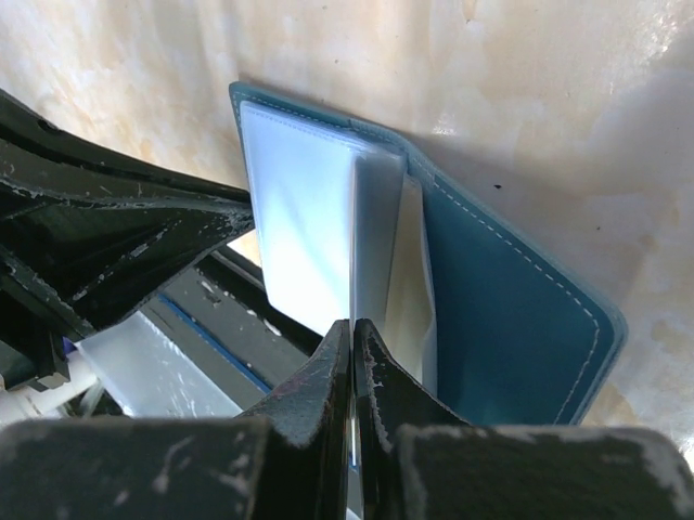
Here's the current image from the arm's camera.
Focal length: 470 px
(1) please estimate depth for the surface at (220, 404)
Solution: The depth is 390 mm.
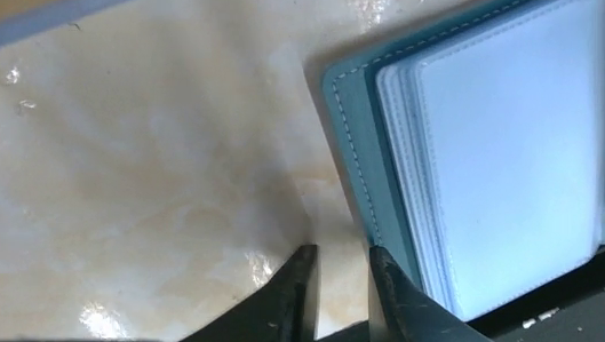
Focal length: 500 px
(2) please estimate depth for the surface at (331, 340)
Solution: The depth is 175 mm.
